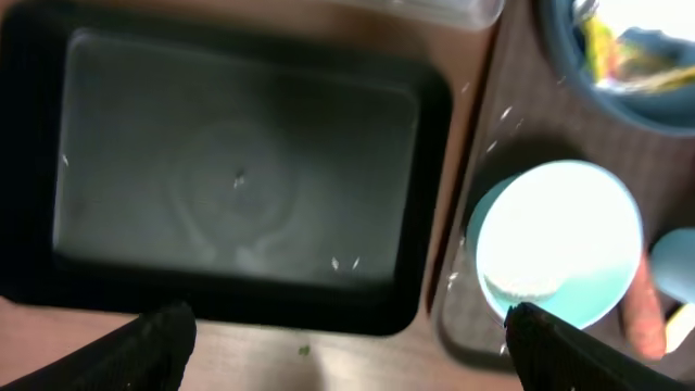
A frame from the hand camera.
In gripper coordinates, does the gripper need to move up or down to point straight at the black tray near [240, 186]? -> down
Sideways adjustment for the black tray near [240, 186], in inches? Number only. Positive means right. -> -3.1
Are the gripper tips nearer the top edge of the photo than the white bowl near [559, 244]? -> no
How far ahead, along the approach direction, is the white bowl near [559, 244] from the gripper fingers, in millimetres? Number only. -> 172
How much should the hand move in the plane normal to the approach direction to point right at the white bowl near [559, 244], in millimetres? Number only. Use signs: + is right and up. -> (173, -91)
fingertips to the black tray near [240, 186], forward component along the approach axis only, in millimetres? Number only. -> 159
